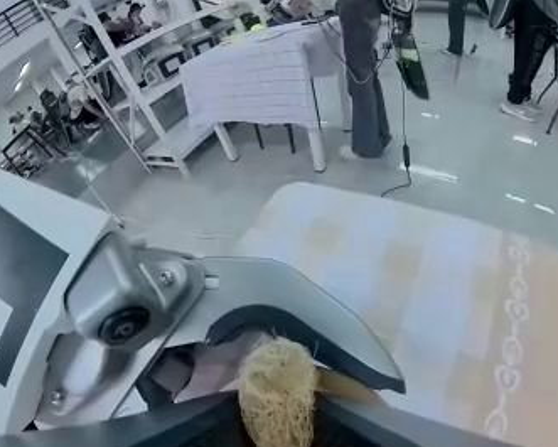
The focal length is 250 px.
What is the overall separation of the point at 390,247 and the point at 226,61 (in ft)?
4.697

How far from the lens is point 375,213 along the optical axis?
230 millimetres

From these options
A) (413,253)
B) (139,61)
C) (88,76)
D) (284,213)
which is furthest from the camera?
(139,61)

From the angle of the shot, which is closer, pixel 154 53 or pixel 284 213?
pixel 284 213

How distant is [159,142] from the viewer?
201.9cm

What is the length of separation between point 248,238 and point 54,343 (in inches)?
7.57

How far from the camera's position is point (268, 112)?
4.428ft

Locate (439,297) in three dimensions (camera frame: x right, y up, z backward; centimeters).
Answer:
(11.8, -5.1, -16.1)

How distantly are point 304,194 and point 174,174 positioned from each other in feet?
6.373

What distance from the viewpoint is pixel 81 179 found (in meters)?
2.404

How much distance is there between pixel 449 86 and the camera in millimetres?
2014

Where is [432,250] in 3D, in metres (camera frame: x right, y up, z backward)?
(0.126, -0.019, -0.188)

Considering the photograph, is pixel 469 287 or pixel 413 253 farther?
pixel 413 253

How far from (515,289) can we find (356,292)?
0.126m

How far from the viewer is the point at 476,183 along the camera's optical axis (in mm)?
1238

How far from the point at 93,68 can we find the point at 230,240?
159.1cm

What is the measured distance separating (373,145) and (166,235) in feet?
4.608

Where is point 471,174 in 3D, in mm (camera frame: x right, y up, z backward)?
(1115, 326, -1289)

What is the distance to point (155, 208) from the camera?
69.19 inches

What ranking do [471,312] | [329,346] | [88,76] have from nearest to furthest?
[329,346]
[471,312]
[88,76]

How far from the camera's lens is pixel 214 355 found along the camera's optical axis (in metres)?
0.176

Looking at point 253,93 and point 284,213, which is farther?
point 253,93

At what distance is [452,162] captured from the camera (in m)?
1.385
